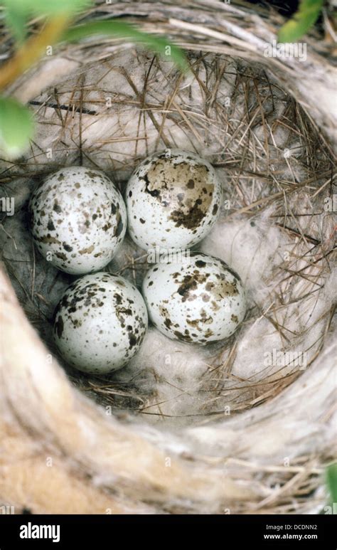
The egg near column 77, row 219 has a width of 1.5 centimeters.
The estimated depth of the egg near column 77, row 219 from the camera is 11.4 centimeters.
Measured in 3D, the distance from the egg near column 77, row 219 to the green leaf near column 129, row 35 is 4.1 centimeters.
